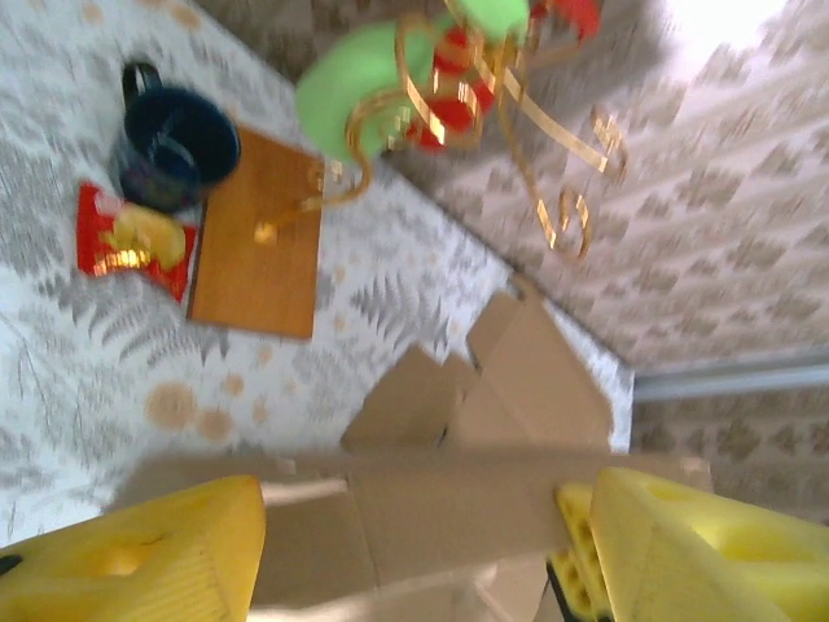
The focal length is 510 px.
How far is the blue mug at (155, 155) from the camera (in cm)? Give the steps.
Physical size ≈ 10.6 cm
Endpoints: (128, 200), (194, 93)
Apparent size = √((194 - 128)² + (200 - 93)²) = 126 px
Depth = focal length · physical size / apparent size = 510 · 10.6 / 126 = 42.9 cm
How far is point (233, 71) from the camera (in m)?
0.540
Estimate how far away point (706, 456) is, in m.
0.862
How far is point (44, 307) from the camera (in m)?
0.387
